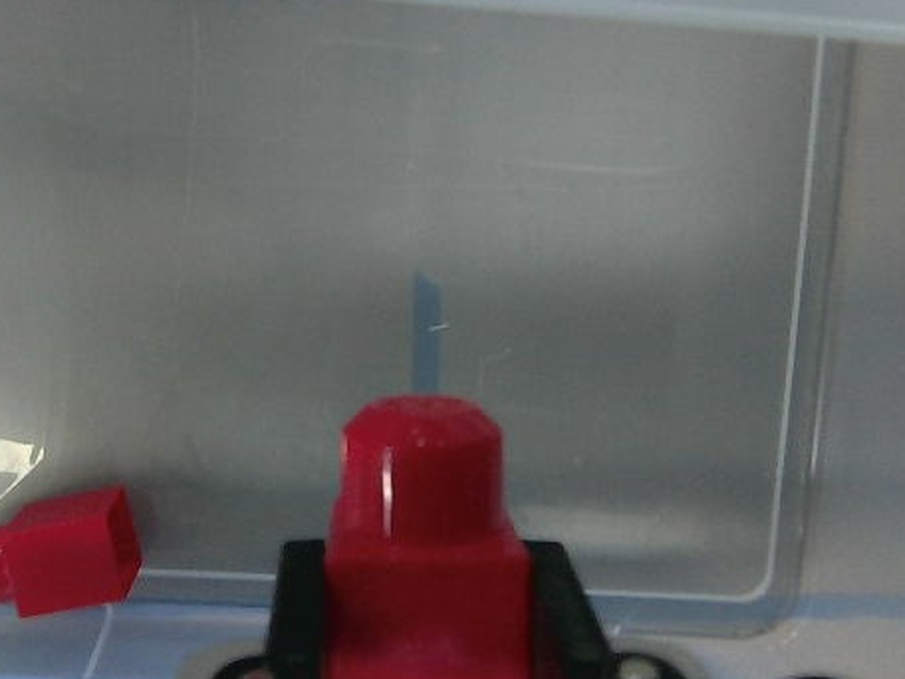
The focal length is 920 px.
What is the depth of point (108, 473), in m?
0.336
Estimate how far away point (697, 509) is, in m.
0.345
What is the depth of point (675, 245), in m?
0.336
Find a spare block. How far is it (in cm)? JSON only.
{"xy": [48, 552], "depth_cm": 30.5}
